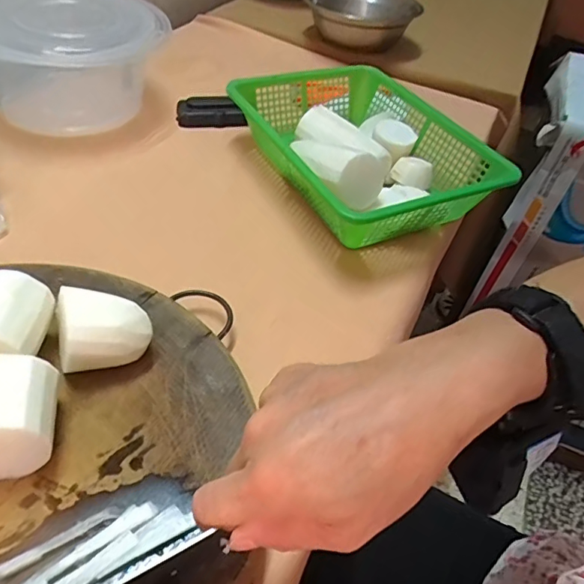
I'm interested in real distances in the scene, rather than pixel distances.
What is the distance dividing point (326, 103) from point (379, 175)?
251mm

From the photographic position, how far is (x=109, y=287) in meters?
0.409

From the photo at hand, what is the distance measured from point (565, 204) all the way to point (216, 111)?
530mm

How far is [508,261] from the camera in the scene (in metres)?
0.859

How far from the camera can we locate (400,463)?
195mm

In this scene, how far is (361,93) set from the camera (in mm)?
719

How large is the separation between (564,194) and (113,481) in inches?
28.31

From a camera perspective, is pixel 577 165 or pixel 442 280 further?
pixel 442 280

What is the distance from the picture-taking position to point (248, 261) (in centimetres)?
51.0

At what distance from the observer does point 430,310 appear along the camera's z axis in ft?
4.767

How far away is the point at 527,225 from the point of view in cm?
78.8

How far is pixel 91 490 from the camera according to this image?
29.3cm

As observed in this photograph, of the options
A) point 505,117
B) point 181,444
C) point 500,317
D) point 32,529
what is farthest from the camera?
point 505,117

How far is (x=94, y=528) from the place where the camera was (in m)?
0.277

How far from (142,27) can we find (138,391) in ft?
1.631

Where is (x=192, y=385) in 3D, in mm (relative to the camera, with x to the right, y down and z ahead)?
(-70, 65, 351)

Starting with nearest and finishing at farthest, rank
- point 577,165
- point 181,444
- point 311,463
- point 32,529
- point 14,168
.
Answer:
point 311,463 → point 32,529 → point 181,444 → point 14,168 → point 577,165

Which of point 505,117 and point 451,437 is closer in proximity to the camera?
point 451,437

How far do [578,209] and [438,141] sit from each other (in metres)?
0.291

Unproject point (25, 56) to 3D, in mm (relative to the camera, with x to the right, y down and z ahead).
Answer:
(-301, -267, 570)

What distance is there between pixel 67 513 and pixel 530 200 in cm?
77.5

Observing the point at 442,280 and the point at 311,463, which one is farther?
the point at 442,280

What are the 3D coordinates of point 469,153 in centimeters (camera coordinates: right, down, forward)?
(20.5, -16.0, 58.4)
